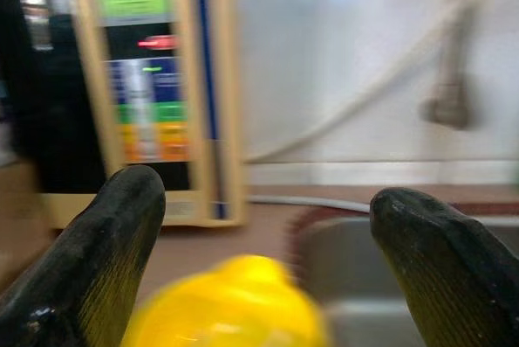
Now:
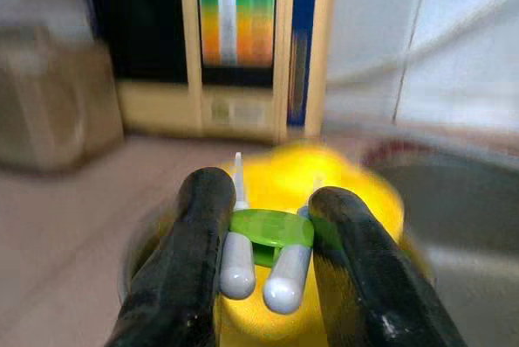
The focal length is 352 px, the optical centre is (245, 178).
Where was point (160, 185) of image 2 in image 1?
hidden
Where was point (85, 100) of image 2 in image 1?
[7, 222]
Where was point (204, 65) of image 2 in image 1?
hidden
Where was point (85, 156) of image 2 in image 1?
[12, 277]
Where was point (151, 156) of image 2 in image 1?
hidden
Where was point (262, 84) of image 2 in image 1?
[183, 183]
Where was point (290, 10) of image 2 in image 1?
[200, 120]
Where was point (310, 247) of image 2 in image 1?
on the gripper
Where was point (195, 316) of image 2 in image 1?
on the gripper
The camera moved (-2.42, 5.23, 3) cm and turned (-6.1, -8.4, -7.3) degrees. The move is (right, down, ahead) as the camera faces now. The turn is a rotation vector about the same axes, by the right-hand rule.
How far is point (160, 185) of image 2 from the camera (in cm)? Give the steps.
Match in image 1: hidden, so can't triangulate
Depth: about 31.6 cm
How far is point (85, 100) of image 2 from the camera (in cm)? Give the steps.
Match in image 1: (7, 222)
Lens distortion: small
Without the rotation = (7, 222) rotated by (6.1, 8.4, 7.3) degrees = (75, 157)
Parallax in y = 157 - 100 = 57 px
Pixels from centre = 157 - 178 = -21 px
Depth = (focal length * move down - pixels from centre * move ahead) / parallax = (352 * 5.23 - (-21) * 3) / 57 = (1840.96 - (-63)) / 57 = 1903.96 / 57 = 33.4 cm
